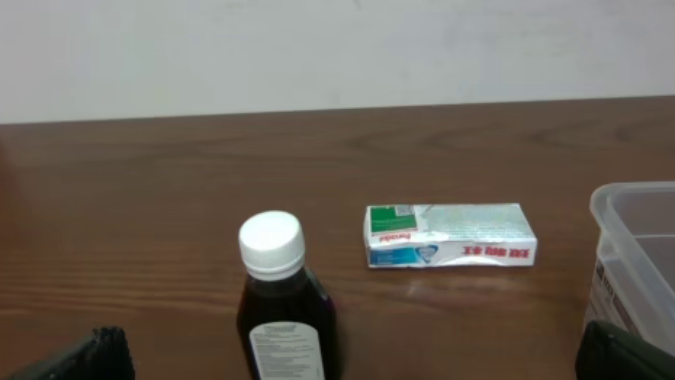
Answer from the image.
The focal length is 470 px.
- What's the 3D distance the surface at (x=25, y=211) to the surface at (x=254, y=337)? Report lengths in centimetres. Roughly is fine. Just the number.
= 35
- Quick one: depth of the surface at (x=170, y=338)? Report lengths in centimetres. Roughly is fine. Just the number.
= 31
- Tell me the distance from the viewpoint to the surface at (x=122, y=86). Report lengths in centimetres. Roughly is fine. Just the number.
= 61
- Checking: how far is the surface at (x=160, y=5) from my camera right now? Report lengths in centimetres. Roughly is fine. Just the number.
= 55
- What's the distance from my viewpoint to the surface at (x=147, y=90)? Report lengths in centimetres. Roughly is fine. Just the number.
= 61
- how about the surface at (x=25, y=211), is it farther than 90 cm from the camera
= no
